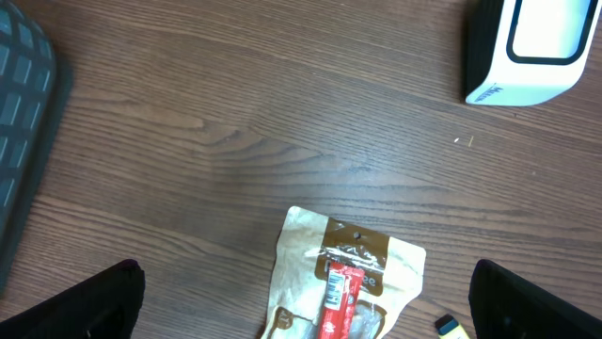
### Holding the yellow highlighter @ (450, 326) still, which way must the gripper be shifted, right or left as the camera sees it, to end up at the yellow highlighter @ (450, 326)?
right

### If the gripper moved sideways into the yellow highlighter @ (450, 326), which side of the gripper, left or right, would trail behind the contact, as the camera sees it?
left

